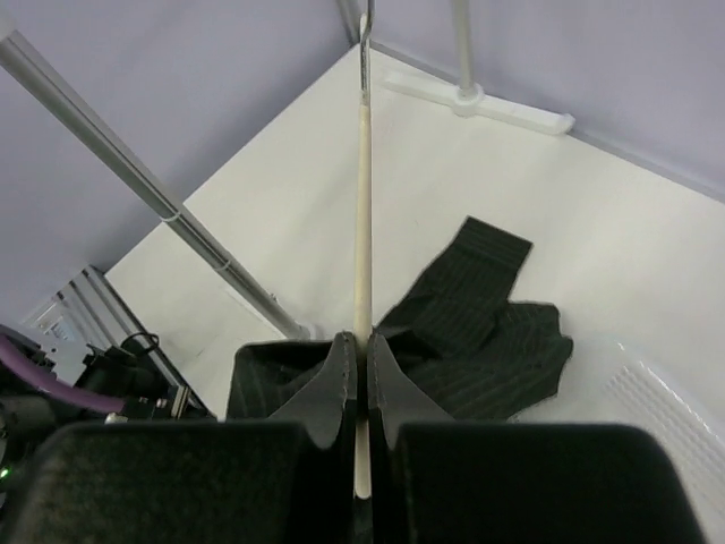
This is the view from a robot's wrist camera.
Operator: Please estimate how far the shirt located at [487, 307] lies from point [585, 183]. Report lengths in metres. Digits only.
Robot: 0.256
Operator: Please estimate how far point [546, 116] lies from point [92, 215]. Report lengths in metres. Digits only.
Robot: 0.809
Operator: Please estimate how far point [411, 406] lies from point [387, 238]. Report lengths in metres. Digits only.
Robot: 0.637
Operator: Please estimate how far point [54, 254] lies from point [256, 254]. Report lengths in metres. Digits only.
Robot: 0.369
